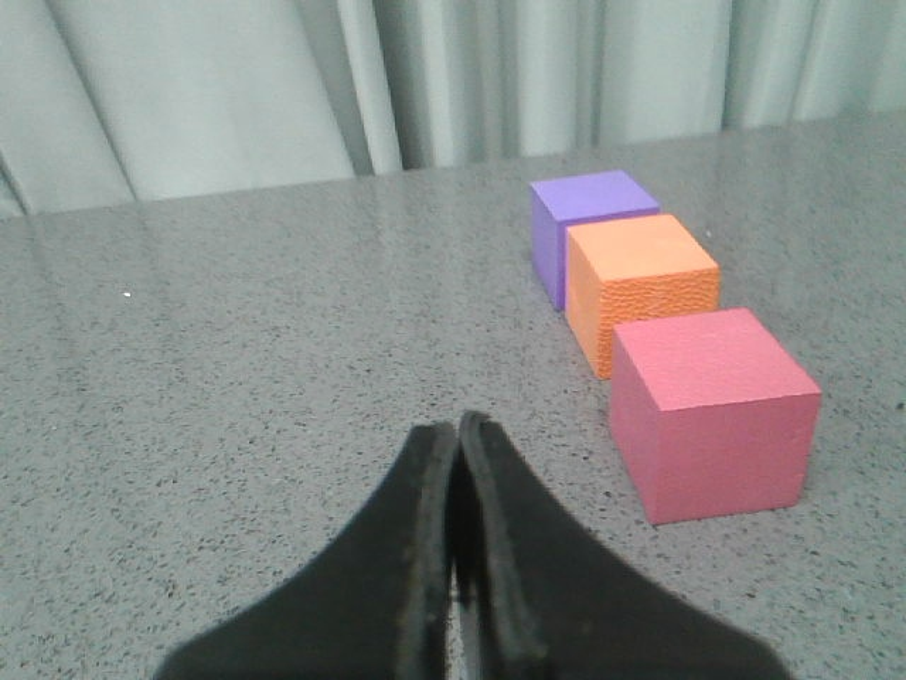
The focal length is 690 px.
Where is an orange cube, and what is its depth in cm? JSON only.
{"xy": [637, 268], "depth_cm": 33.6}
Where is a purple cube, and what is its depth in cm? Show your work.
Location: (564, 201)
Edge pixels: (534, 258), (622, 170)
Size in the image = sqrt((622 - 534)^2 + (258 - 170)^2) = 124 px
Actual size: about 7.8 cm
Distance = focal length * actual size / size in the image = 690 * 7.8 / 124 = 43.4 cm
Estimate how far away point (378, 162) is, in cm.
64.6
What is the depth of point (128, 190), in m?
0.632
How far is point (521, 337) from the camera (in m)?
0.400
